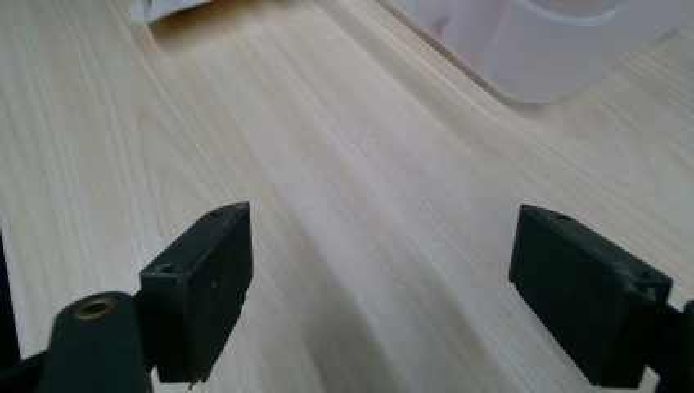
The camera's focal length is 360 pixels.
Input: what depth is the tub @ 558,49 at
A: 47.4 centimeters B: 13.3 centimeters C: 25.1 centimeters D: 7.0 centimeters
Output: B
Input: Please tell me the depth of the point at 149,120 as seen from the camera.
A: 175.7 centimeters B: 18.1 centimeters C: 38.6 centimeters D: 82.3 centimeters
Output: B
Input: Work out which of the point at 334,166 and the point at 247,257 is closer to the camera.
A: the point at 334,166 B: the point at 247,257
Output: B
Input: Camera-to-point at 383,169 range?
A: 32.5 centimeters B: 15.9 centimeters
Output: B
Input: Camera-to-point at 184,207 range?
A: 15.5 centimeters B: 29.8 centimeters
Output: A
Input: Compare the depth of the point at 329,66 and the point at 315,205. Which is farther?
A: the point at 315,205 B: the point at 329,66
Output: B
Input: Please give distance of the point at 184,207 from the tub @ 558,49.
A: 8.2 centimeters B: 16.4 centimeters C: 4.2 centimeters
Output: B
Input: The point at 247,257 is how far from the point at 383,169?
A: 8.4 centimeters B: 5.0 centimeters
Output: A
